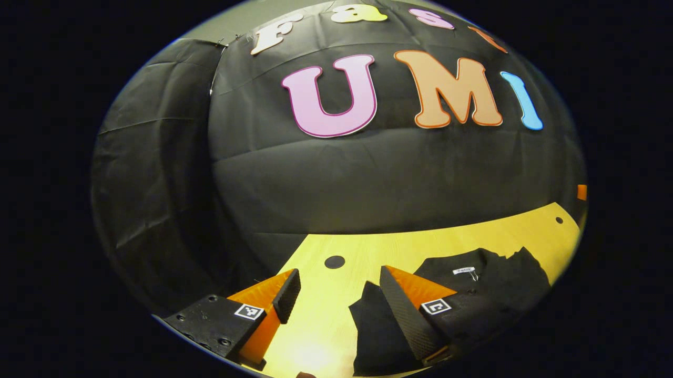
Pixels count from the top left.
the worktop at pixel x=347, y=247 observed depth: 434 millimeters
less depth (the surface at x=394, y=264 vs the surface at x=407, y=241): the surface at x=394, y=264
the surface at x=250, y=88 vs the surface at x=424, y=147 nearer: the surface at x=424, y=147
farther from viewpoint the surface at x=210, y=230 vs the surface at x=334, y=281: the surface at x=210, y=230
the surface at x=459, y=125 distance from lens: 321 millimeters
